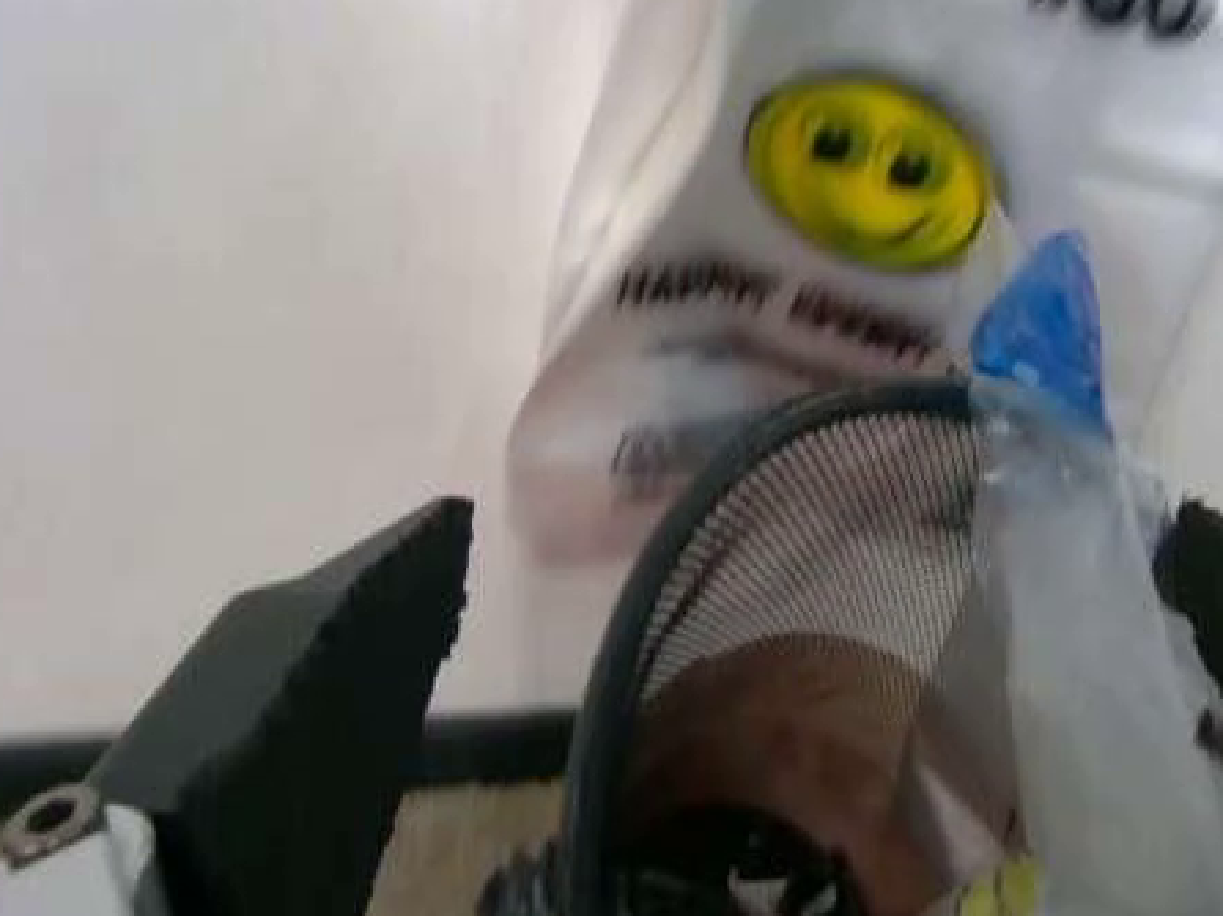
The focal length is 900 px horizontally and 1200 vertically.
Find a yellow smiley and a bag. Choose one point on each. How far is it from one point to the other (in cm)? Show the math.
Yellow smiley: at (862, 165), depth ≈ 40.0 cm
Bag: at (887, 72), depth ≈ 38.2 cm
Offset in the image plane ≈ 2.6 cm
Depth offset = 40.0 - 38.2 = 1.8 cm
Distance = √(offset in the image plane² + depth offset²) = √(2.6² + 1.8²) = 3.2 cm
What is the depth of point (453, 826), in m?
0.576
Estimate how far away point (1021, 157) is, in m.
0.392
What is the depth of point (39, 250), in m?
0.364
